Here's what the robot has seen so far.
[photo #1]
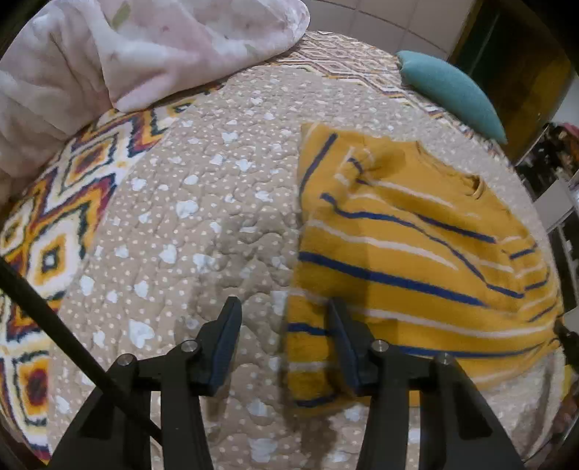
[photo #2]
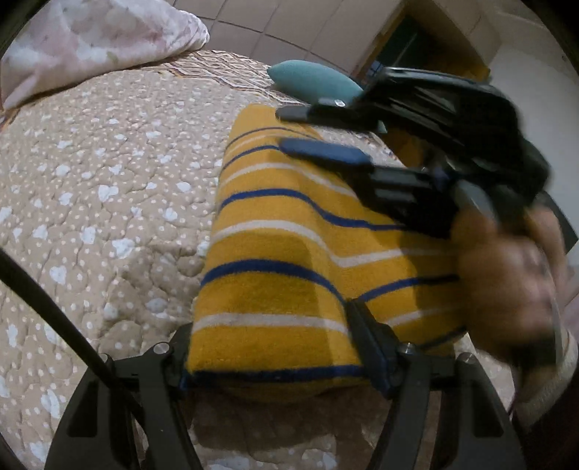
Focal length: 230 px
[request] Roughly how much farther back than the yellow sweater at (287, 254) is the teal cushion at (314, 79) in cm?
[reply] Approximately 48.4 cm
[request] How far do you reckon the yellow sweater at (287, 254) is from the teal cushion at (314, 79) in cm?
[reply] Approximately 68.6 cm
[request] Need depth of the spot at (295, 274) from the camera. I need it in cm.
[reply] Approximately 8.4 cm
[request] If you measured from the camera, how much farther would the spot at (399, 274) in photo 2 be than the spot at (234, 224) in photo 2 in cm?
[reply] Approximately 2.4 cm
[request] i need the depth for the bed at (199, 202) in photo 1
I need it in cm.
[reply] Approximately 16.3 cm
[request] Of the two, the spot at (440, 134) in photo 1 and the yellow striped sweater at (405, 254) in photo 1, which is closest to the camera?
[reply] The yellow striped sweater at (405, 254) in photo 1
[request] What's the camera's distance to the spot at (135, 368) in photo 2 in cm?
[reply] Approximately 5.8 cm
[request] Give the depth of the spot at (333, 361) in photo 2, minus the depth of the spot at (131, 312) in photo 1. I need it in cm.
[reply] -4.2 cm
